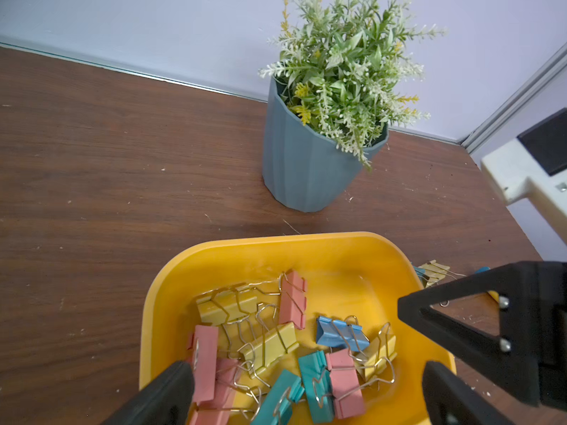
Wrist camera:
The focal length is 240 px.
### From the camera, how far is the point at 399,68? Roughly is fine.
8 inches

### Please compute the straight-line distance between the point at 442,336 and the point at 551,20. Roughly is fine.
24 inches

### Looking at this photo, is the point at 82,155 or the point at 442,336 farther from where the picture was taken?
The point at 82,155

